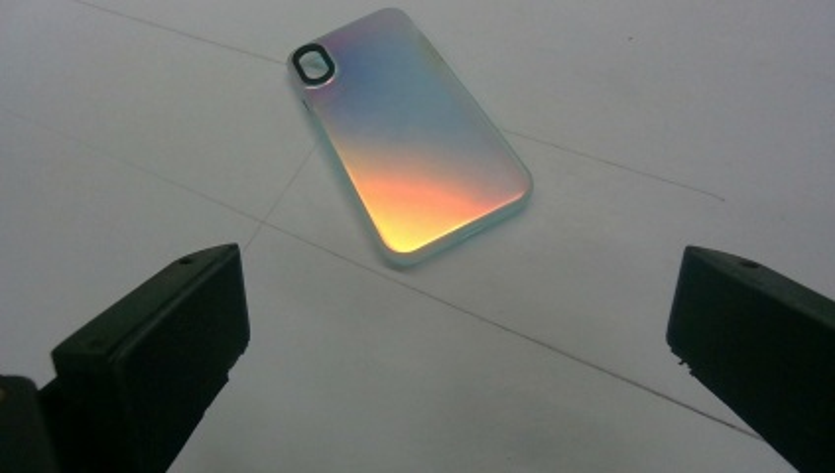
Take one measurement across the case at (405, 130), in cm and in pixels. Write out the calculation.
Physical size ≈ 7.9 cm
Edges: (339, 167), (471, 96)
Apparent size = √((471 − 339)² + (167 − 96)²) = 150 px
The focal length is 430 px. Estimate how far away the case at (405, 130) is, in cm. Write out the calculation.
Distance from the camera = focal length × physical size / apparent size = 430 × 7.9 / 150 = 22.6 cm
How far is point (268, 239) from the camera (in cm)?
20.2
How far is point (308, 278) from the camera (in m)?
0.192
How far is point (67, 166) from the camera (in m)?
0.233
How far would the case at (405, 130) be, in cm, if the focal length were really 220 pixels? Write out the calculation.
Distance from the camera = focal length × physical size / apparent size = 220 × 7.9 / 150 = 11.6 cm
